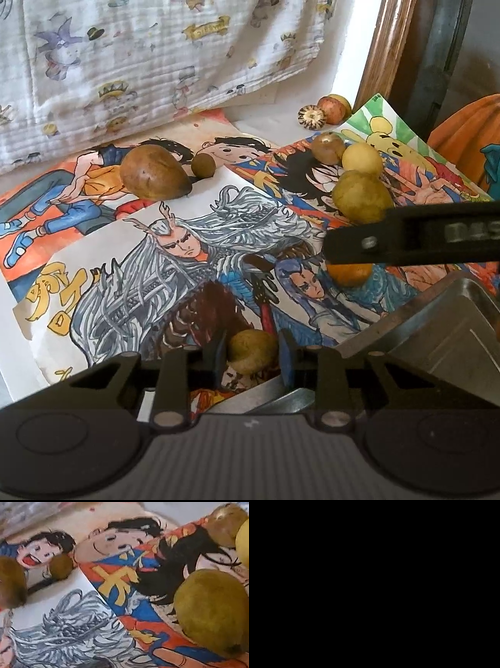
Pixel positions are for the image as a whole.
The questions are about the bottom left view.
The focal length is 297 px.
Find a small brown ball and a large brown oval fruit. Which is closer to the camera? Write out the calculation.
Small brown ball: at (61, 566), depth ≈ 30.5 cm
Large brown oval fruit: at (3, 582), depth ≈ 27.2 cm
Comparison: 27.2 < 30.5
Answer: large brown oval fruit
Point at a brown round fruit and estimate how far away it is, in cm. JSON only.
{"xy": [227, 525], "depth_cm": 27.2}
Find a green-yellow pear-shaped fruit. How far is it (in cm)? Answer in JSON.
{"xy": [215, 614], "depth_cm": 18.2}
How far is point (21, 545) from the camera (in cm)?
38.4
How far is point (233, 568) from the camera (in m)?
0.271
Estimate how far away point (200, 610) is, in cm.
18.7
